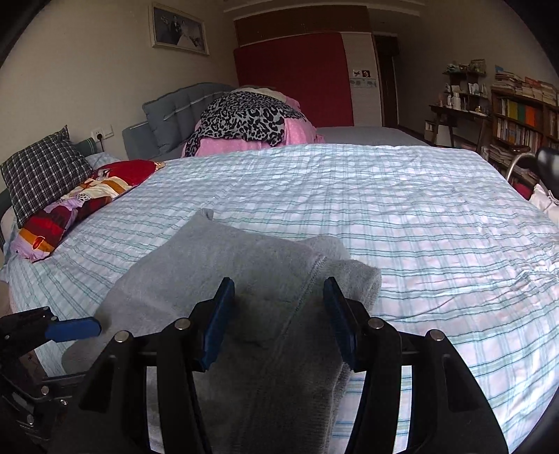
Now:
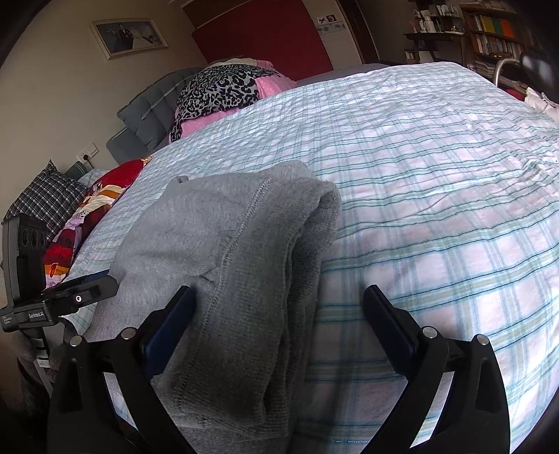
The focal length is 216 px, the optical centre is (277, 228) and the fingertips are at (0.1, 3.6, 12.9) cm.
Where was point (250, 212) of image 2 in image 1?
[307, 289]
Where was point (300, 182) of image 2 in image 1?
[354, 267]
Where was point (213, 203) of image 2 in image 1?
[268, 268]
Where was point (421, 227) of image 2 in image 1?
[431, 324]
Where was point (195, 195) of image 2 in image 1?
[248, 251]
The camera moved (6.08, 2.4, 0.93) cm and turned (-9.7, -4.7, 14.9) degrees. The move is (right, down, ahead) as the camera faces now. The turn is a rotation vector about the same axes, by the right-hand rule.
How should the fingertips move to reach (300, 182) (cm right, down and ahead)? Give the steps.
In image 1: (354, 267)
Lens distortion: too large to triangulate
Estimated depth ≈ 12.9 cm
Right of the camera = (x − centre x) × depth ÷ focal length = (300 − 277) × 12.9 ÷ 216 = 1.4 cm
Down from the camera = (y − centre y) × depth ÷ focal length = (182 − 228) × 12.9 ÷ 216 = -2.7 cm
Offset = (right, down, depth) − fingertips = (1.4, -2.7, 12.9) − (0.1, 3.6, 12.9) = (1.3, -6.3, 0.0) cm
Between the fingers? no
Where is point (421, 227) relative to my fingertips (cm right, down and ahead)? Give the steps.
In image 1: (431, 324)
Lens distortion: too large to triangulate
Estimated depth ≈ 13.1 cm
Right of the camera ≈ 10.5 cm
Down from the camera ≈ -0.1 cm
Offset = (right, down, depth) − fingertips = (10.5, -0.1, 13.1) − (0.1, 3.6, 12.9) = (10.4, -3.7, 0.2) cm
Between the fingers? no
